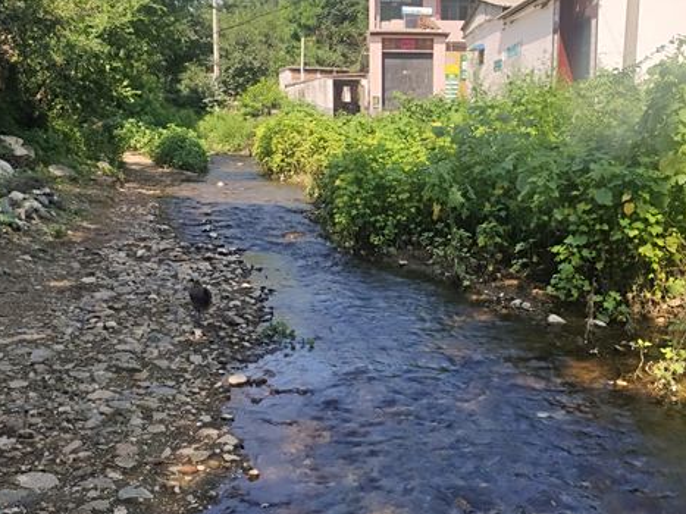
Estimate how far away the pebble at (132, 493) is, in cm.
408.6
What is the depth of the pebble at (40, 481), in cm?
402.9
